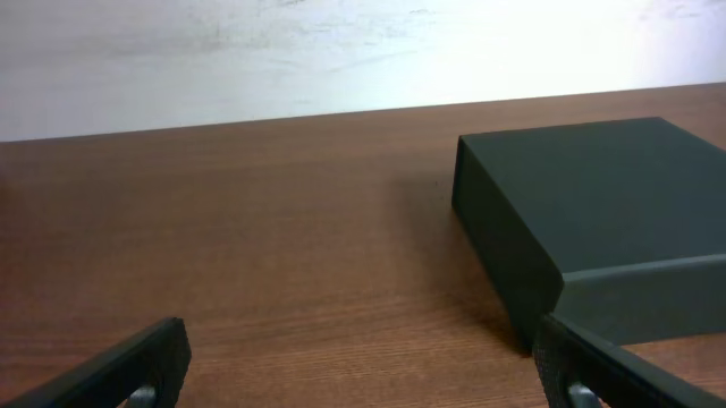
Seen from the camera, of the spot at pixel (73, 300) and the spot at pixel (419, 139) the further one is the spot at pixel (419, 139).
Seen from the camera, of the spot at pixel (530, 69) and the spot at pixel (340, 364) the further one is the spot at pixel (530, 69).
